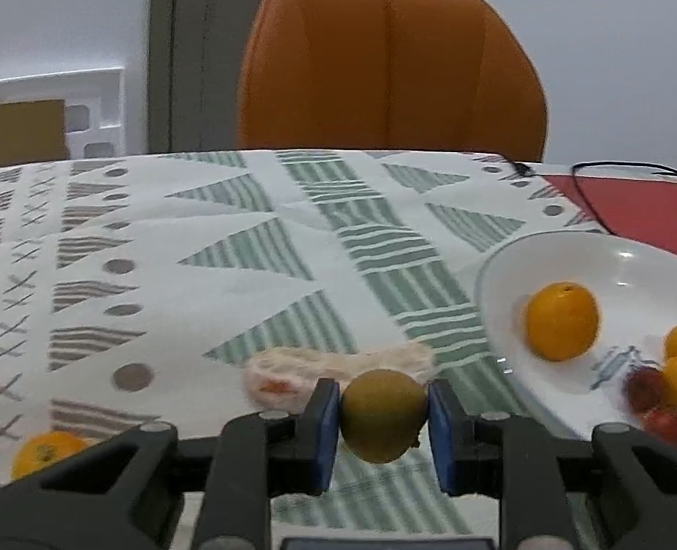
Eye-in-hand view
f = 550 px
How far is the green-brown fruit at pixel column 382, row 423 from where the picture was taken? roughly 13.4 centimetres
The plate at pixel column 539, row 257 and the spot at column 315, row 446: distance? roughly 24.2 centimetres
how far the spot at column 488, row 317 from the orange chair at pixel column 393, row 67 roughly 60.1 centimetres
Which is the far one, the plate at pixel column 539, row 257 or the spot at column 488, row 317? the plate at pixel column 539, row 257
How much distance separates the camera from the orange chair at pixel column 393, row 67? roughly 75.1 centimetres
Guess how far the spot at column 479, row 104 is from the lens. roughly 78.0 centimetres
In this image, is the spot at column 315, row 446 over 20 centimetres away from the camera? no
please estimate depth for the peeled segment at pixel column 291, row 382 roughly 22.6 centimetres
